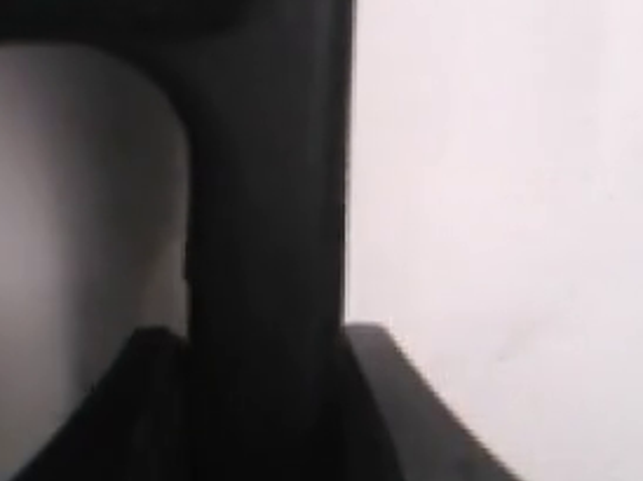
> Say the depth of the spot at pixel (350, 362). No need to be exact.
11 cm
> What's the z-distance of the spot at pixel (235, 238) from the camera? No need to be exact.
10 cm
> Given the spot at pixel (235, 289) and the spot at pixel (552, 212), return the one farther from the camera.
the spot at pixel (552, 212)
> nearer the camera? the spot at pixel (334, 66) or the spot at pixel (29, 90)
the spot at pixel (334, 66)
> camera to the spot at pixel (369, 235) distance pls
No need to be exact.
15 cm
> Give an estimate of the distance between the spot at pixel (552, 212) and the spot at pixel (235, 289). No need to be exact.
7 cm
